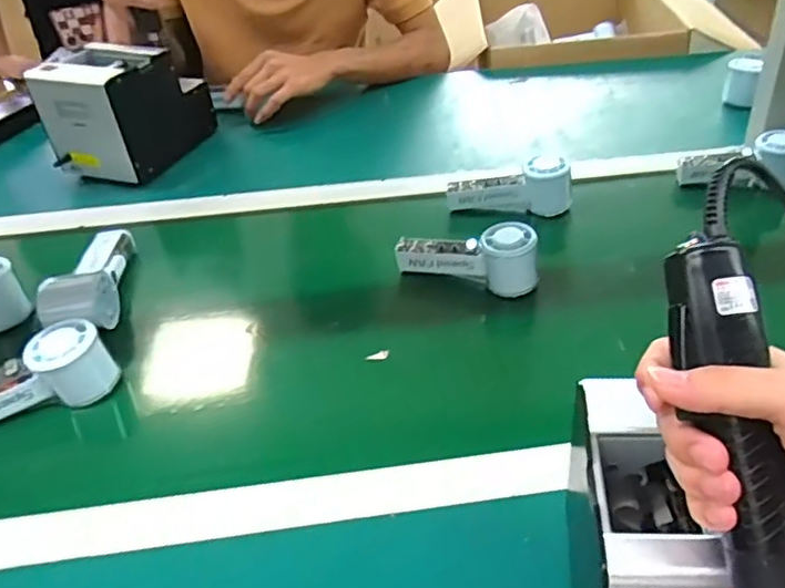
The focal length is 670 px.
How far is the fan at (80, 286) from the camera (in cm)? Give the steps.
Edge pixels: (108, 230), (107, 330)
Actual span ≈ 10.4 cm
Span in pixels = √((108 − 107)² + (330 − 230)²) = 100 px
Depth = focal length × actual span / span in pixels = 670 × 10.4 / 100 = 69.7 cm
